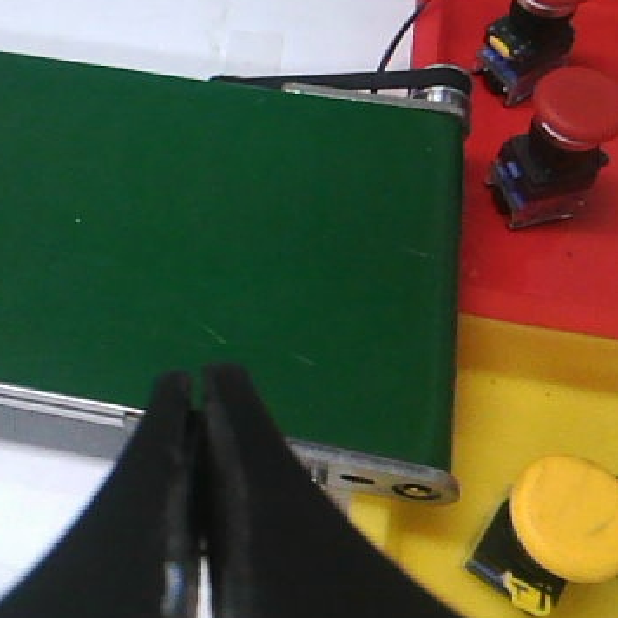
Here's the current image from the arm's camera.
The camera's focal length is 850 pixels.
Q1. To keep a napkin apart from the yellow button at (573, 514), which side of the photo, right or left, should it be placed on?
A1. Left

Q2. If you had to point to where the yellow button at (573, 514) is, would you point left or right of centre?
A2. Right

